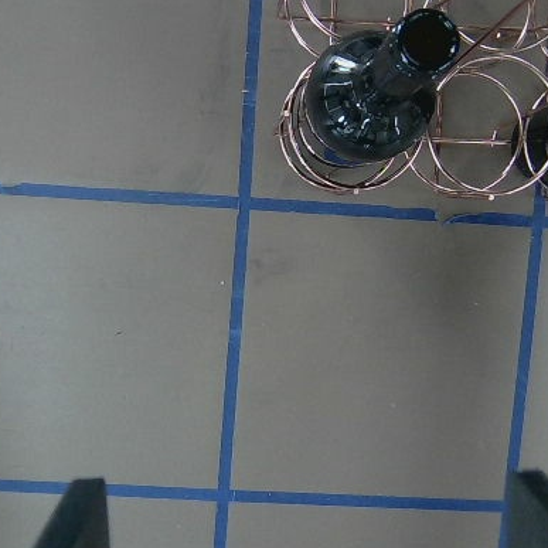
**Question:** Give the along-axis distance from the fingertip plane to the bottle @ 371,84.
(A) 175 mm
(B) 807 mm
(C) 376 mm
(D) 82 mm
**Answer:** (A)

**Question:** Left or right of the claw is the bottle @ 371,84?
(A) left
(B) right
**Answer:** (B)

